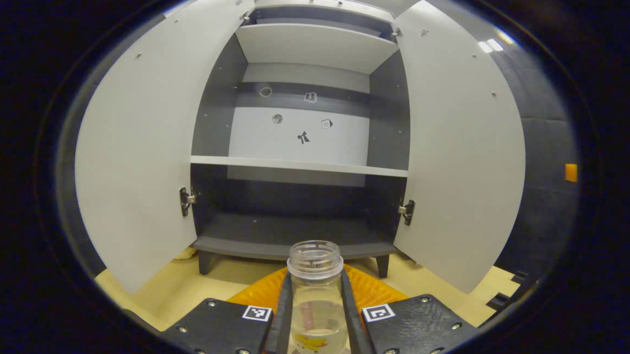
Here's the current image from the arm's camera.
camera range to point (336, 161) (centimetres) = 65
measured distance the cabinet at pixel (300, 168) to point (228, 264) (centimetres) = 41
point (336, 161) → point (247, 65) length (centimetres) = 59
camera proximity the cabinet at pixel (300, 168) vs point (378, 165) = cabinet at pixel (300, 168)
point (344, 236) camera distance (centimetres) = 44
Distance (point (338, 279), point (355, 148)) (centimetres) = 61
